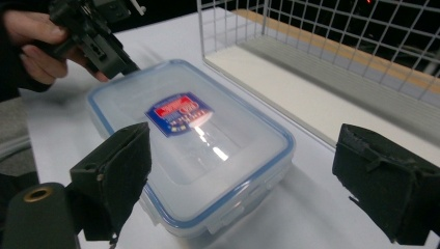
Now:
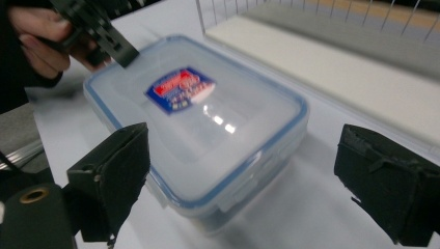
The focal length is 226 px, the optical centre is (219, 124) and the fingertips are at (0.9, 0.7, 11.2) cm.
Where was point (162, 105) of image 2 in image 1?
[161, 126]
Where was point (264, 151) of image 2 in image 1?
[252, 180]
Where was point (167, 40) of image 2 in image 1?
[170, 63]
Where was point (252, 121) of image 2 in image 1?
[244, 151]
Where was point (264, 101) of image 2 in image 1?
[256, 132]
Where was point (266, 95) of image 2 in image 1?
[258, 128]
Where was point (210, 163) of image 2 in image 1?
[203, 187]
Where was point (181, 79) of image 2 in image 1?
[181, 103]
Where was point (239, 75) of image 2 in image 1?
[235, 106]
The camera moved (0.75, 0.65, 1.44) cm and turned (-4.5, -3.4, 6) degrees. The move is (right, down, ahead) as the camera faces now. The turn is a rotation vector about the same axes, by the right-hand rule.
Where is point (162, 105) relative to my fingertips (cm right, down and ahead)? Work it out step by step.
Match in image 1: (161, 126)
Lens distortion: small
With the camera's turn undone = (161, 126) rotated by (4.5, 3.4, -6) degrees = (175, 114)
Parallax in x = 175 - 162 = 13 px
Pixels from centre = 175 - 219 = -44 px
Depth = (focal length * move right - pixels from centre * move ahead) / parallax = (226 * 0.75 - (-44) * 1.44) / 13 = (169.5 - (-63.36)) / 13 = 232.86 / 13 = 17.9 cm
Right of the camera = (x - centre x) * depth / focal length = (162 - 219) * 17.9 / 226 = -4.5 cm
Down from the camera = (y - centre y) * depth / focal length = (105 - 124) * 17.9 / 226 = -1.5 cm
Offset = (right, down, depth) - fingertips = (-4.5, -1.5, 17.9) - (0.9, 0.7, 11.2) = (-5.4, -2.2, 6.7) cm
Between the fingers? no
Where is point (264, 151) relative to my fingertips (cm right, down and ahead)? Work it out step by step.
Match in image 1: (252, 180)
Lens distortion: small
With the camera's turn undone = (252, 180) rotated by (4.5, 3.4, -6) degrees = (270, 158)
Parallax in y = 158 - 151 = 7 px, too small to triangulate
Depth ~ 14.2 cm
Right of the camera = (x - centre x) * depth / focal length = (264 - 219) * 14.2 / 226 = 2.8 cm
Down from the camera = (y - centre y) * depth / focal length = (151 - 124) * 14.2 / 226 = 1.7 cm
Offset = (right, down, depth) - fingertips = (2.8, 1.7, 14.2) - (0.9, 0.7, 11.2) = (1.9, 1.0, 3.0) cm
Between the fingers? no
